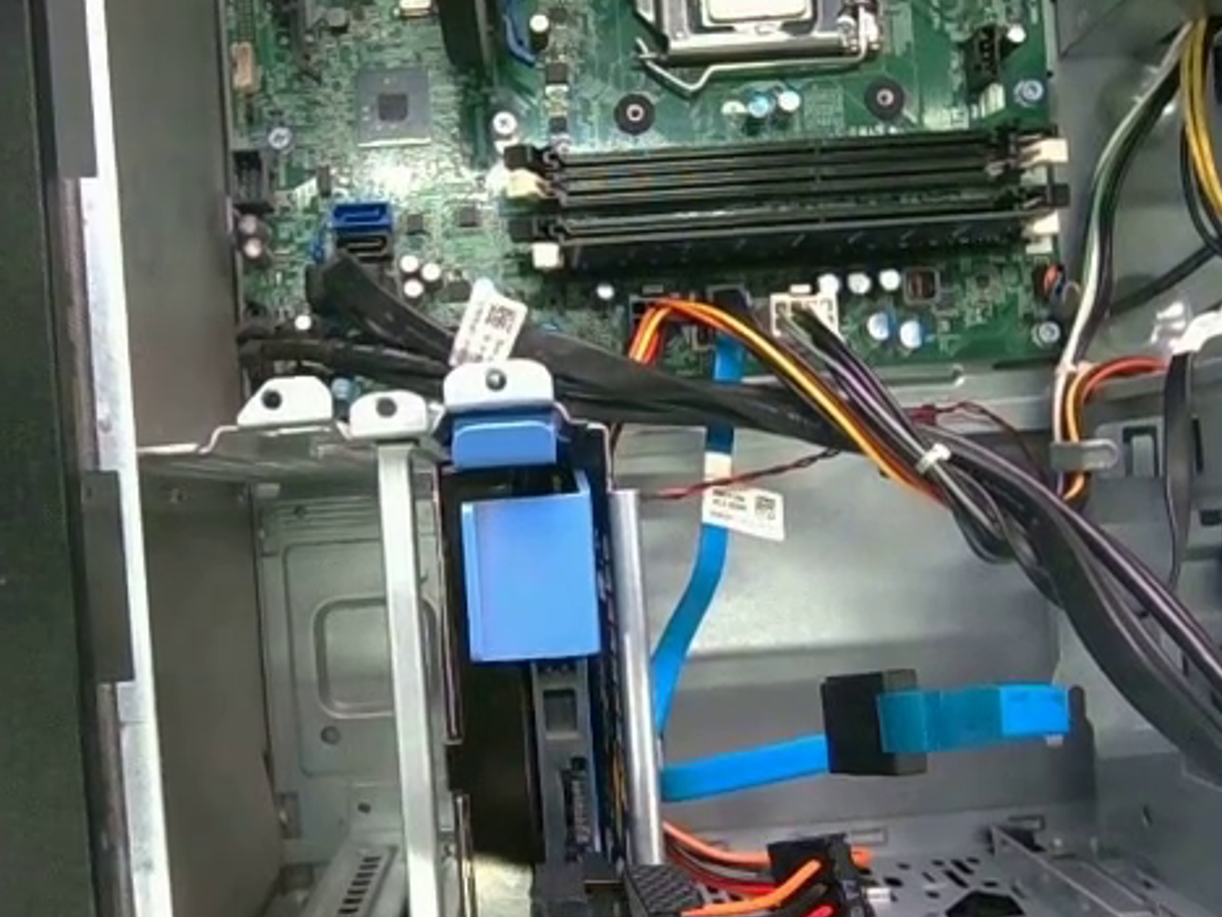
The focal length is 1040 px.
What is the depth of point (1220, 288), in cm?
31.4
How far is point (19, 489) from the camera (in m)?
0.15
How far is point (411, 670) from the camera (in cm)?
17.0
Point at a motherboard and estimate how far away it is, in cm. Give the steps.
Pixel: (594, 95)
Endpoints: (231, 120), (1050, 120)
Size in pixels = 1050 − 231 = 819 px
Physical size ≈ 24.4 cm
Distance from the camera = focal length × physical size ÷ size in pixels = 1040 × 24.4 ÷ 819 = 31.0 cm
